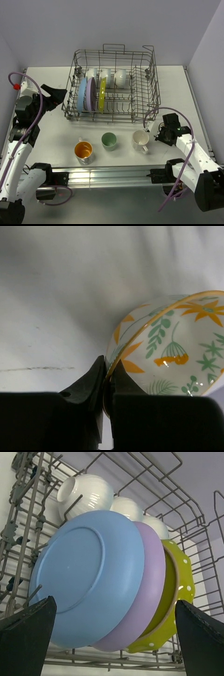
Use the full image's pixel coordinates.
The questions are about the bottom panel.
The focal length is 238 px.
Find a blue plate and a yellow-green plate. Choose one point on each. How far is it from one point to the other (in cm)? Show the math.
Blue plate: pixel (85, 577), depth ≈ 28.1 cm
Yellow-green plate: pixel (181, 580), depth ≈ 32.4 cm
Difference in the image plane ≈ 12.5 cm
Depth difference = 32.4 - 28.1 = 4.3 cm
Total distance = √(difference in the image plane² + depth difference²) = √(12.5² + 4.3²) = 13.2 cm
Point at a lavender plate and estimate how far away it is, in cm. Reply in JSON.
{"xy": [151, 580], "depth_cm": 27.4}
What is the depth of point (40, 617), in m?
0.126
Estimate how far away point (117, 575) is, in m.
0.263
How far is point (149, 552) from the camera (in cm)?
28.5
